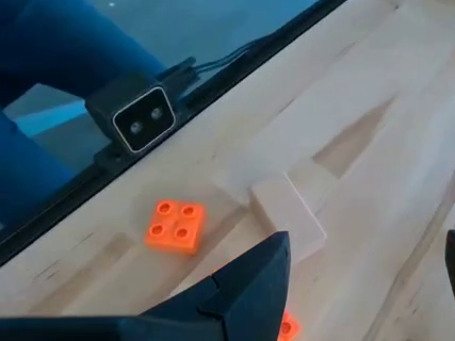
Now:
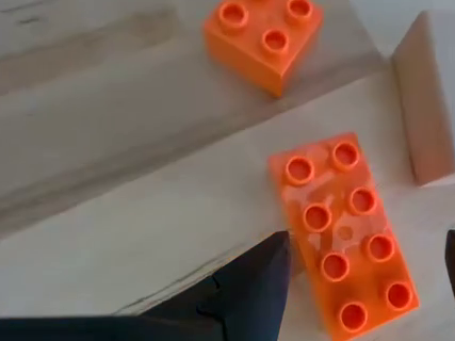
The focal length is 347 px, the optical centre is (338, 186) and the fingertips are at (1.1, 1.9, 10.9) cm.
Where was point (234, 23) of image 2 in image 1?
[159, 234]
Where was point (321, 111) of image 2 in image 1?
[223, 248]
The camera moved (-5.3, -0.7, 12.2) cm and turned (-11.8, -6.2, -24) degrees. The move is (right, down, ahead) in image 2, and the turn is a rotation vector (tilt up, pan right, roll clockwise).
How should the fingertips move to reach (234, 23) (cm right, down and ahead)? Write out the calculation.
Match in image 1: (159, 234)
Lens distortion: small
With the camera's turn undone = (159, 234) rotated by (11.8, 6.2, 24) degrees = (212, 97)
Parallax in y = 97 − 23 = 74 px
Pixels from centre = 97 − 186 = -89 px
Depth = (focal length × move down − pixels from centre × move ahead) ÷ parallax = (347 × (-0.7) − (-89) × 12.2) ÷ 74 = (-242.9 − (-1085.8)) ÷ 74 = 842.9 ÷ 74 = 11.4 cm
Right of the camera = (x − centre x) × depth ÷ focal length = (234 − 338) × 11.4 ÷ 347 = -3.4 cm
Down from the camera = (y − centre y) × depth ÷ focal length = (23 − 186) × 11.4 ÷ 347 = -5.4 cm
From the fingertips = (right, down, depth) − fingertips = (-3.4, -5.4, 11.4) − (1.1, 1.9, 10.9) = (-4.5, -7.3, 0.5) cm
Is that point where the fingertips would close? no
